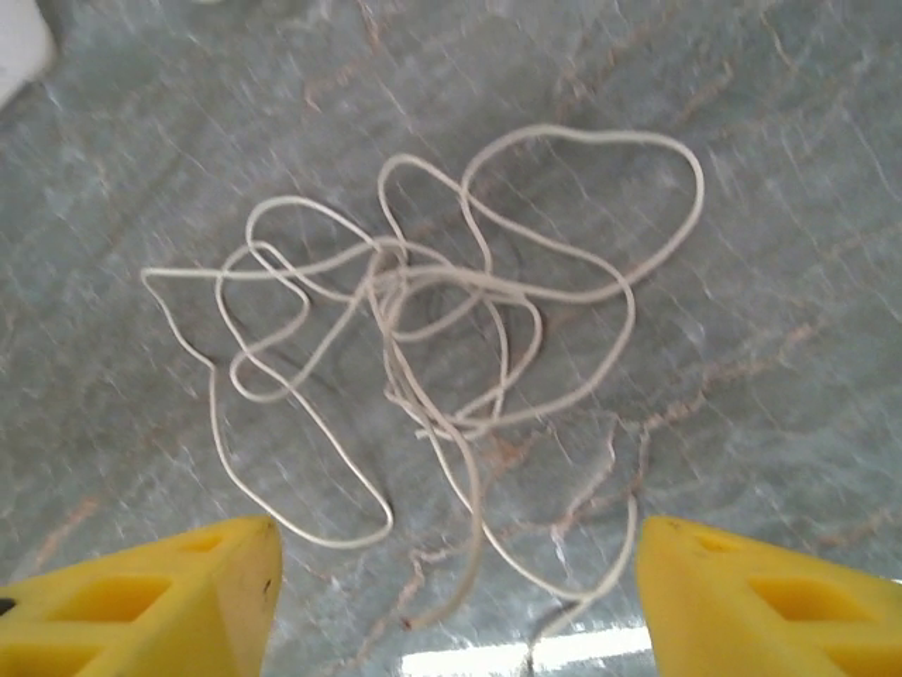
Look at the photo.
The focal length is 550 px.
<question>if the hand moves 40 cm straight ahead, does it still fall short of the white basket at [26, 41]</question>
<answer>no</answer>
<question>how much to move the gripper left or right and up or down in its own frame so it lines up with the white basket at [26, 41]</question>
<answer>17.7 cm to the left, then 8.2 cm up</answer>
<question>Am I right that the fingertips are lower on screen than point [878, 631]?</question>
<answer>no</answer>
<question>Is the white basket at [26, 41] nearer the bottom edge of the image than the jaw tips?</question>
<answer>no</answer>
